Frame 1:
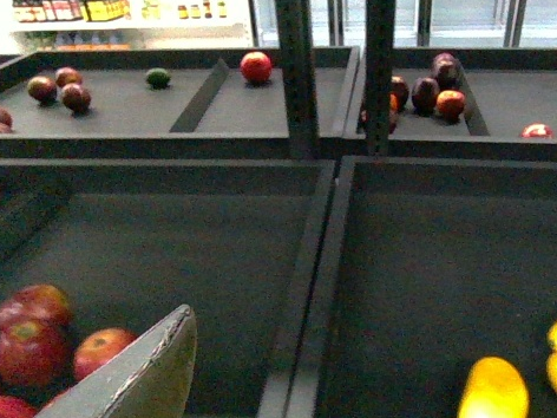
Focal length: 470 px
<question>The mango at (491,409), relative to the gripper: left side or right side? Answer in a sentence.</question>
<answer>To center on the mango at (491,409), the arm must translate right.</answer>
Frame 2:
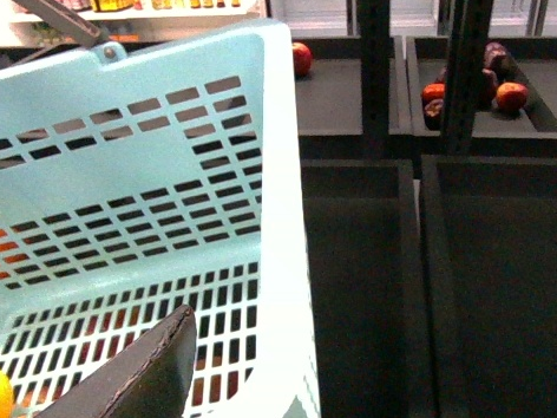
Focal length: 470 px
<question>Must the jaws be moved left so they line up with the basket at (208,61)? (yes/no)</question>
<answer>Yes</answer>
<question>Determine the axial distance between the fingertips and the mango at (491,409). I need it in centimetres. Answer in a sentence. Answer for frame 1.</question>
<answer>Along where the gripper points, the separation between its tips and the mango at (491,409) is 22.4 cm.</answer>
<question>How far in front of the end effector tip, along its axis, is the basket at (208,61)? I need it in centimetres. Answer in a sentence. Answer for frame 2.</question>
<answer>Projected onto the approach axis, the distance from the fingertips to the basket at (208,61) comes to 25.9 cm.</answer>
